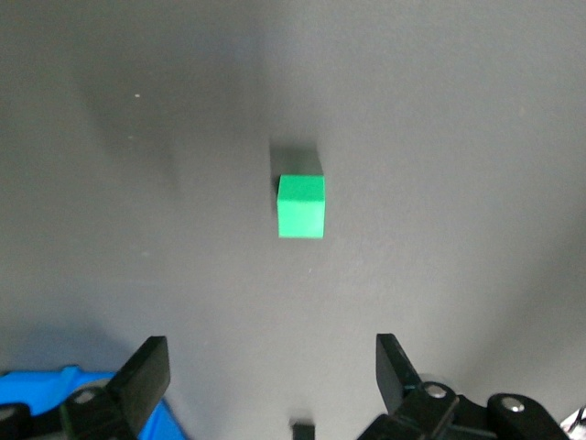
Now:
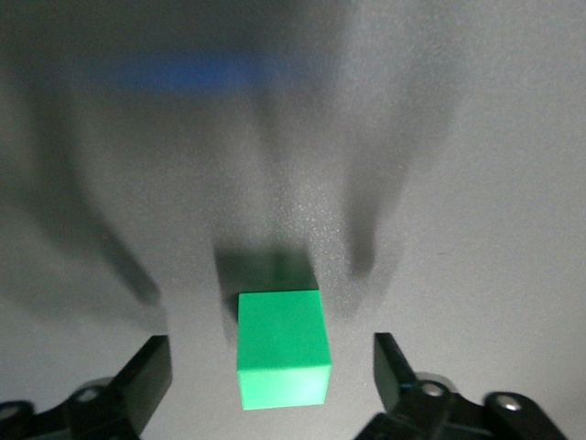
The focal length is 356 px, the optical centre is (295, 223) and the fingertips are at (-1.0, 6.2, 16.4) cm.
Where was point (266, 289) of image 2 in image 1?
[295, 172]
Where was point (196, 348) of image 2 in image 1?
[254, 210]
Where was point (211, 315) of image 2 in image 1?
[264, 190]
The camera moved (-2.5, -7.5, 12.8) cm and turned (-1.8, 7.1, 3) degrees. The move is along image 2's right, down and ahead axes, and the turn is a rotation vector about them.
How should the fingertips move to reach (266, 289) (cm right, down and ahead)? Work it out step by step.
Match in image 1: (295, 172)
Lens distortion: small
With the camera's turn undone = (295, 172) rotated by (1.8, -7.1, -3) degrees = (248, 161)
Disparity in y = 161 − 289 = -128 px
Pixels from centre = 161 − 223 = -62 px
Depth = (focal length × move down − pixels from centre × move ahead) / disparity = (356 × (-7.5) − (-62) × 12.8) / (-128) = (-2670 − (-793.6)) / (-128) = -1876.4 / (-128) = 14.7 cm
Right of the camera = (x − centre x) × depth / focal length = (266 − 295) × 14.7 / 356 = -1.2 cm
Down from the camera = (y − centre y) × depth / focal length = (289 − 223) × 14.7 / 356 = 2.7 cm
Offset = (right, down, depth) − fingertips = (-1.2, 2.7, 14.7) − (-1.0, 6.2, 16.4) = (-0.2, -3.5, -1.7) cm
Between the fingers? no
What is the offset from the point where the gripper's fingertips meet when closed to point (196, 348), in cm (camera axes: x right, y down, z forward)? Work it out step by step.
Match in image 1: (254, 210)
Lens distortion: small
With the camera's turn undone = (254, 210) rotated by (1.8, -7.1, -3) degrees = (207, 202)
Disparity in y = 202 − 348 = -146 px
Pixels from centre = 202 − 223 = -21 px
Depth = (focal length × move down − pixels from centre × move ahead) / disparity = (356 × (-7.5) − (-21) × 12.8) / (-146) = (-2670 − (-268.8)) / (-146) = -2401.2 / (-146) = 16.4 cm
Right of the camera = (x − centre x) × depth / focal length = (196 − 295) × 16.4 / 356 = -4.6 cm
Down from the camera = (y − centre y) × depth / focal length = (348 − 223) × 16.4 / 356 = 5.8 cm
Offset = (right, down, depth) − fingertips = (-4.6, 5.8, 16.4) − (-1.0, 6.2, 16.4) = (-3.6, -0.4, 0.0) cm
Between the fingers? maybe
